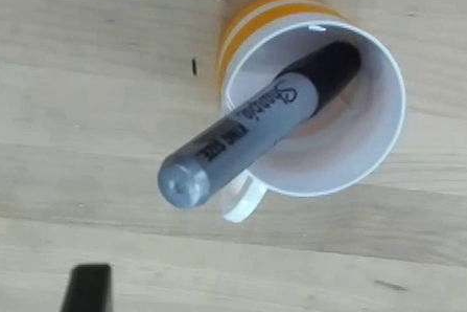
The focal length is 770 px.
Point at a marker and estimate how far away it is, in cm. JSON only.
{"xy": [231, 145], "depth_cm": 27.4}
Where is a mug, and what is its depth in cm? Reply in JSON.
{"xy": [333, 150], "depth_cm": 33.5}
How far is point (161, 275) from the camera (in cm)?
42.8
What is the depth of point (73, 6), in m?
0.36
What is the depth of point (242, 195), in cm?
32.6
